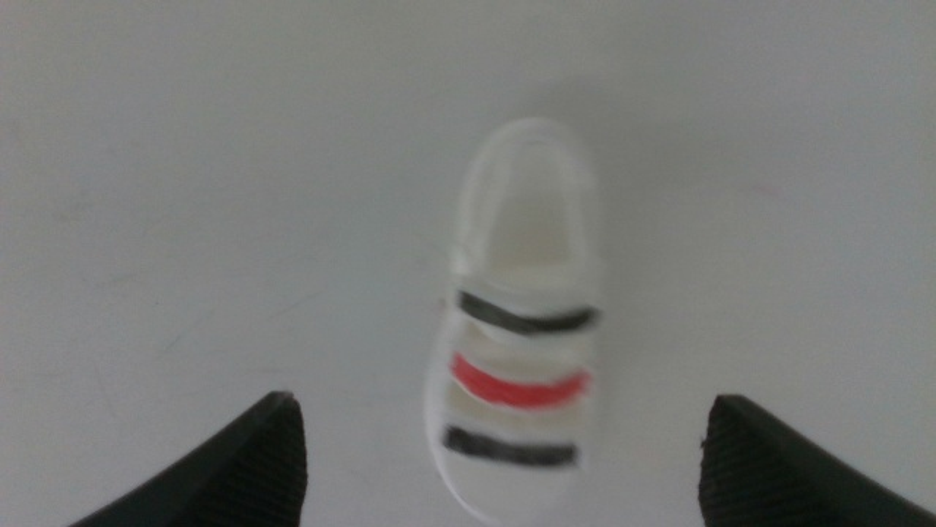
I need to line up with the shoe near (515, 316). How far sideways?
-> 0.8 cm right.
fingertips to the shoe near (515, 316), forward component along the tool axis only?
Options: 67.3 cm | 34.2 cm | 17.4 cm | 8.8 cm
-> 8.8 cm
